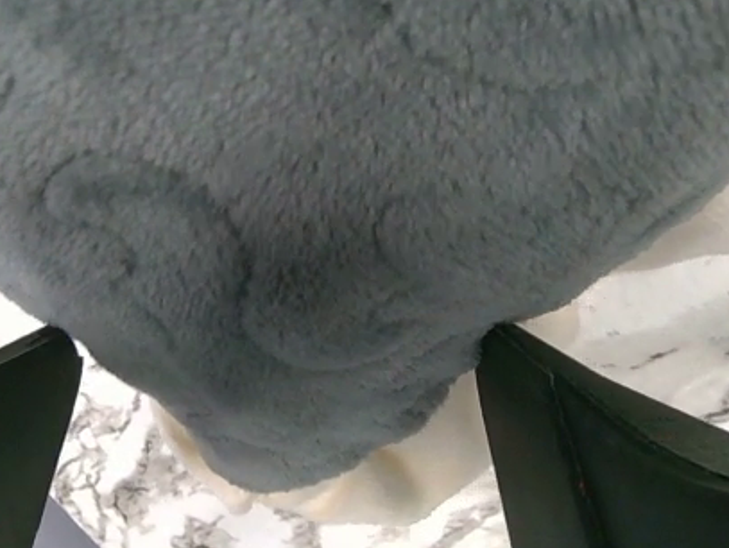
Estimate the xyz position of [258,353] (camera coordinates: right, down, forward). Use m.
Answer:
(-0.017, 0.013, 0.111)

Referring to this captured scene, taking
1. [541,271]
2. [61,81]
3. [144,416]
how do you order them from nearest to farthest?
1. [61,81]
2. [541,271]
3. [144,416]

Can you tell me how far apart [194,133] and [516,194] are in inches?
1.59

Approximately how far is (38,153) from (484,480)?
198 millimetres

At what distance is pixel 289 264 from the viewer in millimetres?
97

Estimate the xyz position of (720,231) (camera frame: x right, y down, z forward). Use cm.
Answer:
(9.1, -1.1, 18.6)

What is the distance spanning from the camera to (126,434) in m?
0.29

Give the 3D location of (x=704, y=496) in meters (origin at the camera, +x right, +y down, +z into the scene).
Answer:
(0.032, 0.021, 0.069)

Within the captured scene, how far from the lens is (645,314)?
20.5 cm

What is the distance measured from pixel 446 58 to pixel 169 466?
252 millimetres

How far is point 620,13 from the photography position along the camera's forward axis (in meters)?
0.07

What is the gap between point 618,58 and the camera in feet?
0.25

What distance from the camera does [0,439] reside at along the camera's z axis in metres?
0.11

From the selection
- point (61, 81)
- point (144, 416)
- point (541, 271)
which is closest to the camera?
point (61, 81)

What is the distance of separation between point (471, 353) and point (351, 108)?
0.230ft

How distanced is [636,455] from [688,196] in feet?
0.12

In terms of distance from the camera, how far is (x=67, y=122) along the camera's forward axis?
0.08 m

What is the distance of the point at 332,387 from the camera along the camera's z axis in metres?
0.12

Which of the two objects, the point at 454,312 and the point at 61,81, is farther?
the point at 454,312

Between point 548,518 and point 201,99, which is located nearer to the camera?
point 201,99

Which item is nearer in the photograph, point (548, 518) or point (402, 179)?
point (402, 179)

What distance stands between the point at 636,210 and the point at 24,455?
10.4 cm

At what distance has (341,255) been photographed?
0.10m
